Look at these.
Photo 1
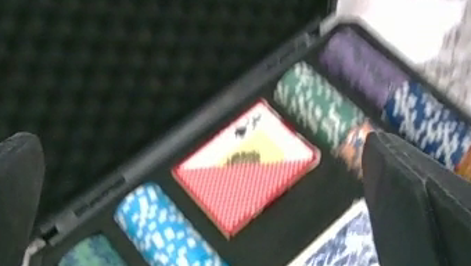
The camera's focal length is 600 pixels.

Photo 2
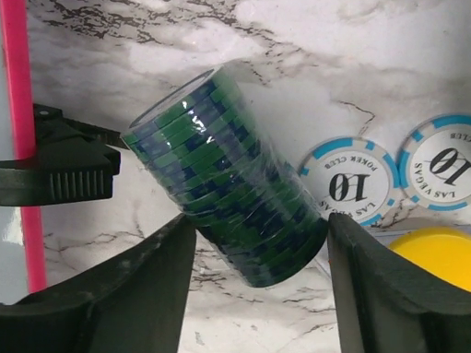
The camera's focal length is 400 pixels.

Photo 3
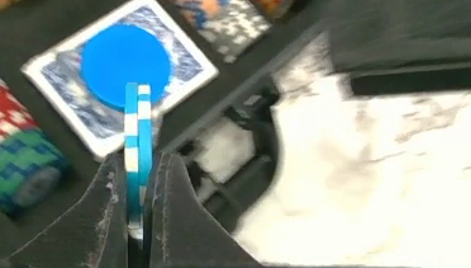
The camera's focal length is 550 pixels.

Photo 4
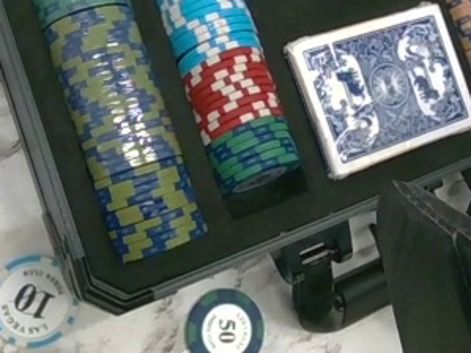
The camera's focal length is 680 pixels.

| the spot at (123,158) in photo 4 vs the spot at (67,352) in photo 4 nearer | The spot at (123,158) in photo 4 |
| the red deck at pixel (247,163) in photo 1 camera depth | 450mm |
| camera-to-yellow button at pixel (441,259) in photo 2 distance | 149mm |
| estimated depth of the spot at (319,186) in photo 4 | 315mm |
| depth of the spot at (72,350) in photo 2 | 63mm |
